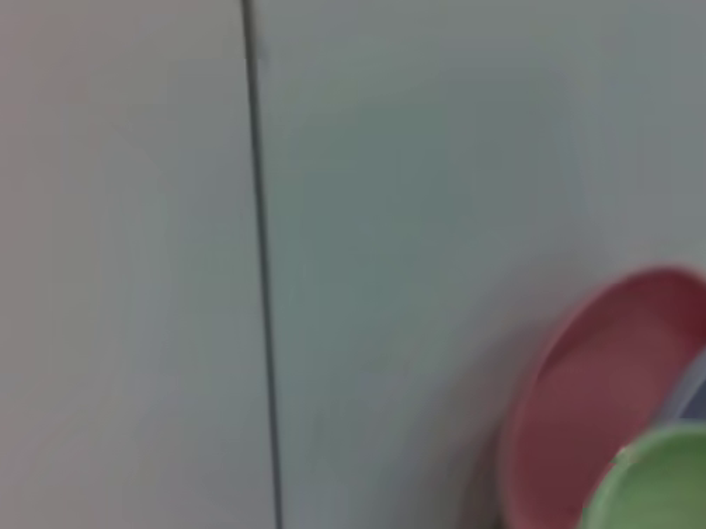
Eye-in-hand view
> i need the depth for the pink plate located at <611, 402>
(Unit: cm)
52.4 cm
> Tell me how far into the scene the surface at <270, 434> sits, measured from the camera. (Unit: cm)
42.7 cm
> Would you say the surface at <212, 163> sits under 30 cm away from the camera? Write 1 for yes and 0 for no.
0
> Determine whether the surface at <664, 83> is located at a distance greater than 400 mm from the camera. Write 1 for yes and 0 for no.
1
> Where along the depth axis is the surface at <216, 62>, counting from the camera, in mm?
347 mm
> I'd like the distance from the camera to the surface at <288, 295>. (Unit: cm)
40.7 cm
